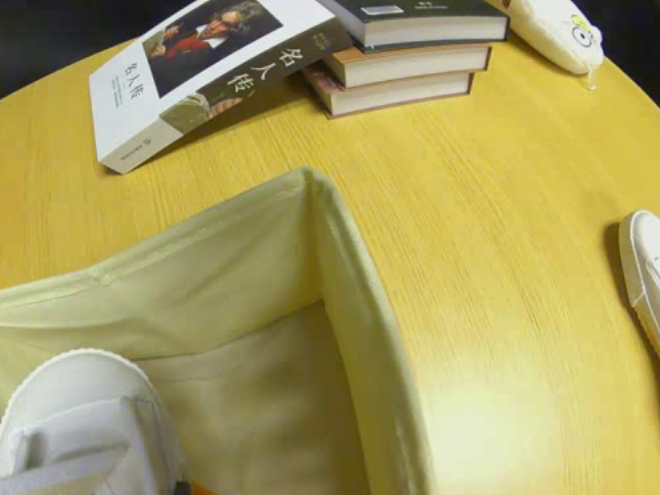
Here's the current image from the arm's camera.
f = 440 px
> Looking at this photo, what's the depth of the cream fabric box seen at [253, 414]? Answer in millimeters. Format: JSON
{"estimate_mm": 286}
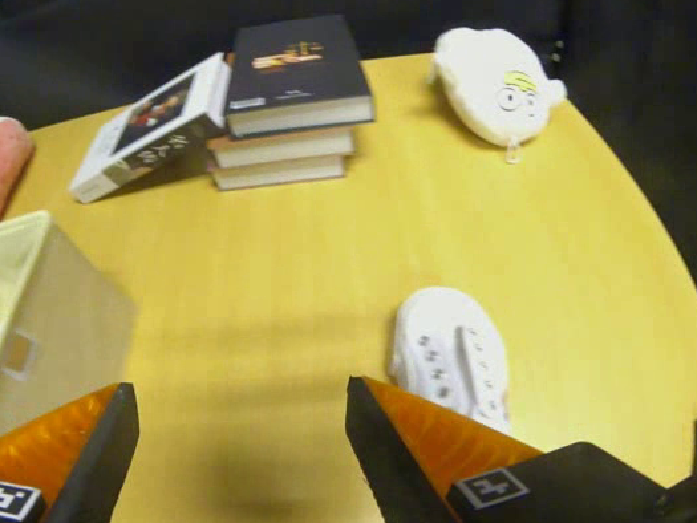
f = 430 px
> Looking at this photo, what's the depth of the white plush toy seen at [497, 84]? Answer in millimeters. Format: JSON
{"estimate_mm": 470}
